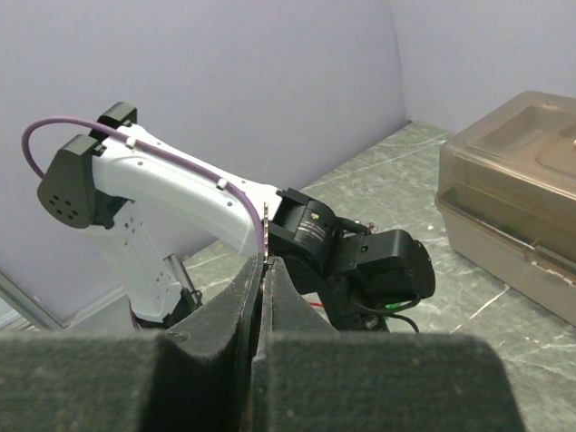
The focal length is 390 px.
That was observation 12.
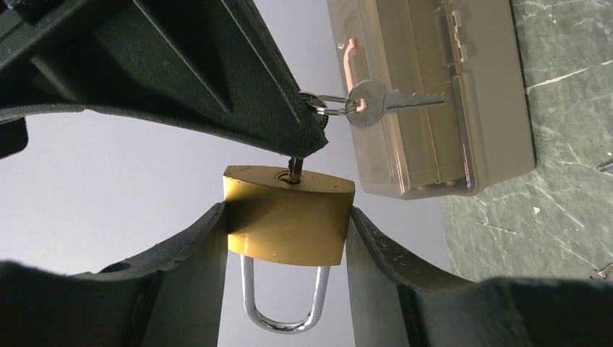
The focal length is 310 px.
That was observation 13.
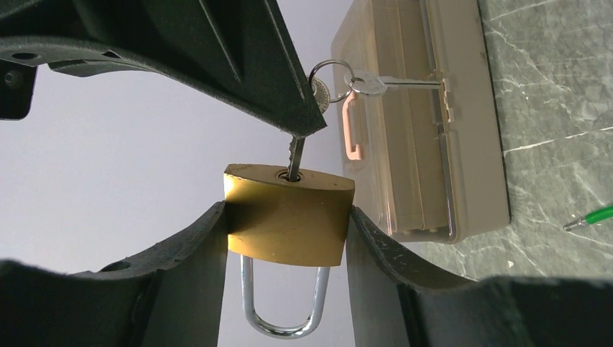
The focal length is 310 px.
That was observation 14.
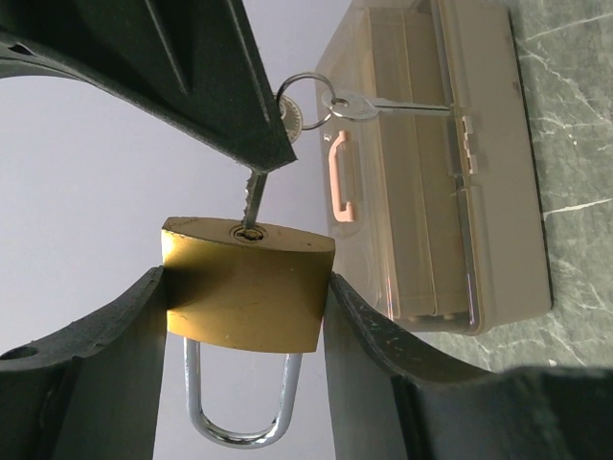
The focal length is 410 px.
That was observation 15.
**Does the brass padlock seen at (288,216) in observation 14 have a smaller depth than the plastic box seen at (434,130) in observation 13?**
yes

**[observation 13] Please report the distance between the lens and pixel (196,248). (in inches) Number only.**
3.6

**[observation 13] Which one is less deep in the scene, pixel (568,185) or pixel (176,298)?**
pixel (176,298)

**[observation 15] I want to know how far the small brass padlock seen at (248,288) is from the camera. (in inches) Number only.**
5.2

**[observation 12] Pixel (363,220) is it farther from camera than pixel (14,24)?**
yes

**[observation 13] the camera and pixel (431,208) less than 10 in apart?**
no

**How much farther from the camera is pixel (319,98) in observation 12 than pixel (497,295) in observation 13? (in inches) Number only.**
35.1

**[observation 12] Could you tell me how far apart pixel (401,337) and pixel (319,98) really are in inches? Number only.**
37.2

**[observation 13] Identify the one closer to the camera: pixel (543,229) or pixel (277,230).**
pixel (277,230)

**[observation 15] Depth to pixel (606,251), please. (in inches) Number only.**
17.7

